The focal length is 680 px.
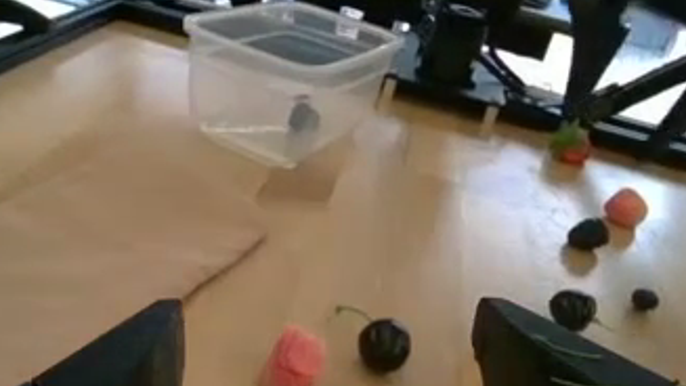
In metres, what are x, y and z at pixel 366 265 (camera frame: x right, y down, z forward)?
(0.013, 0.044, 0.414)

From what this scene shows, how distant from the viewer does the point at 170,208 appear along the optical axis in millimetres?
388

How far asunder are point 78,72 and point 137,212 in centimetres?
26.4

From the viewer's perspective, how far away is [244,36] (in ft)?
1.878

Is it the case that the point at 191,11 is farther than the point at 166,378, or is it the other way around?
the point at 191,11

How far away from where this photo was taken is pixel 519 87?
0.757 meters

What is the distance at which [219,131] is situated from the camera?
1.687 feet

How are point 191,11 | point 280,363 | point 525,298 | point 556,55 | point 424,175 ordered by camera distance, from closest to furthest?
point 280,363 → point 525,298 → point 424,175 → point 191,11 → point 556,55

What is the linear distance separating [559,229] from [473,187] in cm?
7.3

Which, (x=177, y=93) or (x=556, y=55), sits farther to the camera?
(x=556, y=55)

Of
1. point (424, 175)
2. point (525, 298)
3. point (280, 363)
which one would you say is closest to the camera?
point (280, 363)

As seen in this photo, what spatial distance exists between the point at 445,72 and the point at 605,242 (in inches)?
10.83

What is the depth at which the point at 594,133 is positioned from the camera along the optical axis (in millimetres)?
724

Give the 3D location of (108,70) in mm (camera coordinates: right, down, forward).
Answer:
(-212, -111, 597)

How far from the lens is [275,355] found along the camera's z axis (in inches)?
11.65

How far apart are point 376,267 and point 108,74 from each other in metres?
0.326

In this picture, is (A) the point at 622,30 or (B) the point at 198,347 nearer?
(B) the point at 198,347

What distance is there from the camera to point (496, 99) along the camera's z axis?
0.714 m

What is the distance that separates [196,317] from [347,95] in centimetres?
24.1

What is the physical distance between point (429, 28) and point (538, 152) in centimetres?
17.3

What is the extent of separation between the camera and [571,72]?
0.460m

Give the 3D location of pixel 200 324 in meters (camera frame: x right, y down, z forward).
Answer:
(-0.070, 0.064, 0.325)

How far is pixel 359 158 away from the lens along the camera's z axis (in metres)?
0.558
